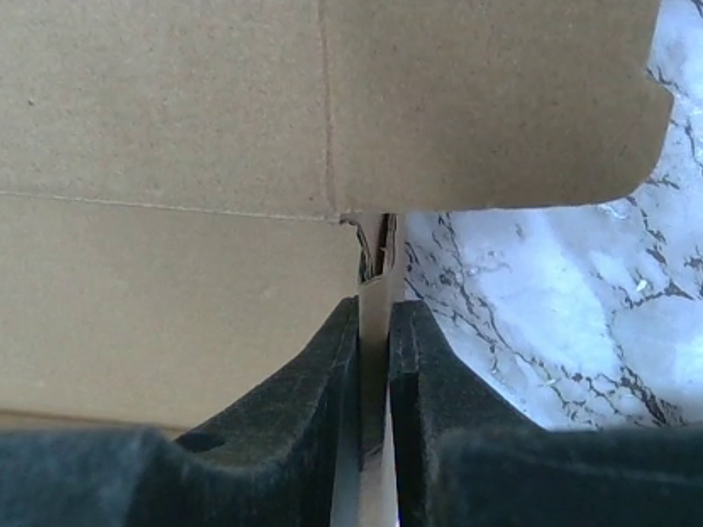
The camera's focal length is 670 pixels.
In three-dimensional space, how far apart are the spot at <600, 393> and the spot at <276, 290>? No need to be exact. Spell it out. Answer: nine centimetres
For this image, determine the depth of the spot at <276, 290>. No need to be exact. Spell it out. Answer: seventeen centimetres
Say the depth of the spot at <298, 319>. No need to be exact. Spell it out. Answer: eighteen centimetres
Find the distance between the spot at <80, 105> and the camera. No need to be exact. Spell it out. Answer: eleven centimetres
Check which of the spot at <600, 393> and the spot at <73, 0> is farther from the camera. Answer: the spot at <600, 393>
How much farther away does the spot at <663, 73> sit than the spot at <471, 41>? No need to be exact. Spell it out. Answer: five centimetres
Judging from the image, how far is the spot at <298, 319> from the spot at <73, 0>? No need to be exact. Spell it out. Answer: ten centimetres
